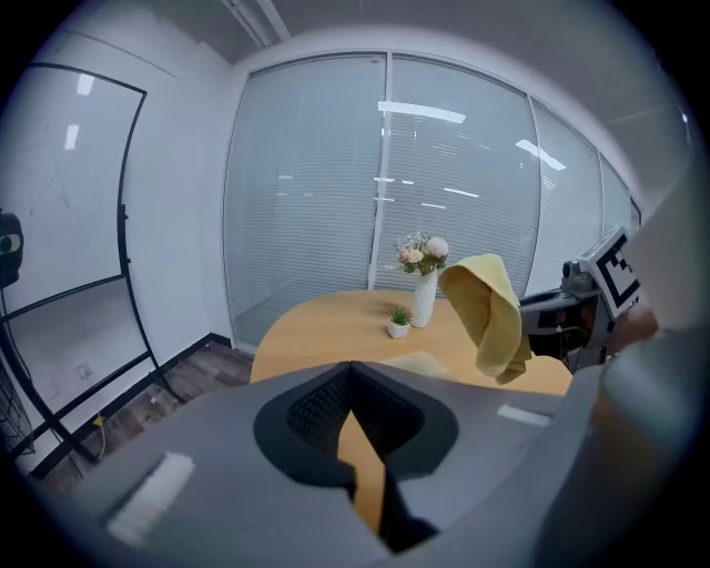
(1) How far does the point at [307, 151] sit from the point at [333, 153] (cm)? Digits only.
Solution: 16.0
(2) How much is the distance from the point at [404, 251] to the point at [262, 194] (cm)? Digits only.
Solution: 97.4
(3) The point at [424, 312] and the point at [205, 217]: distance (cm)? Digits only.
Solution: 152.6
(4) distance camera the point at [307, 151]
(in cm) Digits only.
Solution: 83.0
